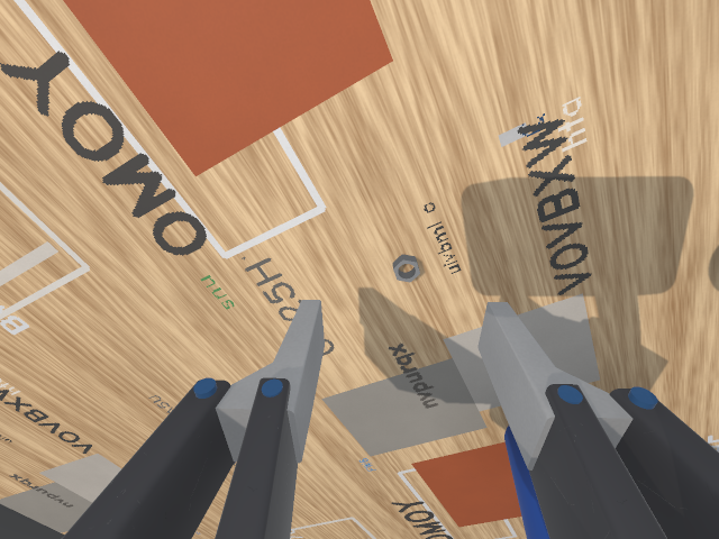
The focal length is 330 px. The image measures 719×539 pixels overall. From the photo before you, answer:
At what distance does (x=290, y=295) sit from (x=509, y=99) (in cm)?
11.0

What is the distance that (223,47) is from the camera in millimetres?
98

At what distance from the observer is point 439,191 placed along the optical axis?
11.8 cm

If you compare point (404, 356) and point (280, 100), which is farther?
point (404, 356)

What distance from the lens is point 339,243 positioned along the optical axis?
0.13m

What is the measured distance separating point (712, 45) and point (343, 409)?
0.662 feet

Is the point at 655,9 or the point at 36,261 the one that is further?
the point at 36,261

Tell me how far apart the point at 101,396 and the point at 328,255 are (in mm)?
164

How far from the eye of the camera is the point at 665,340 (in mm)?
150

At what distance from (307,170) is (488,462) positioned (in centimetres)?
20.6

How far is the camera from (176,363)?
169mm

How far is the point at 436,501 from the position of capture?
0.764ft

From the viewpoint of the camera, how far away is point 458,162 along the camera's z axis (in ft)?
0.37

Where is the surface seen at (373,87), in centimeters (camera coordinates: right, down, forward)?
(0.4, -5.7, 10.2)

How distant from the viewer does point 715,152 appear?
0.11 meters

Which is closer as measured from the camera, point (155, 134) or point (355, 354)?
point (155, 134)

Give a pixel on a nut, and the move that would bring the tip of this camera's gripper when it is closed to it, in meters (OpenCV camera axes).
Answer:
[406, 274], offset (0.005, -0.017, 0.024)

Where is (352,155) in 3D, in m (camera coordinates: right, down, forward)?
(-0.003, -0.039, 0.113)
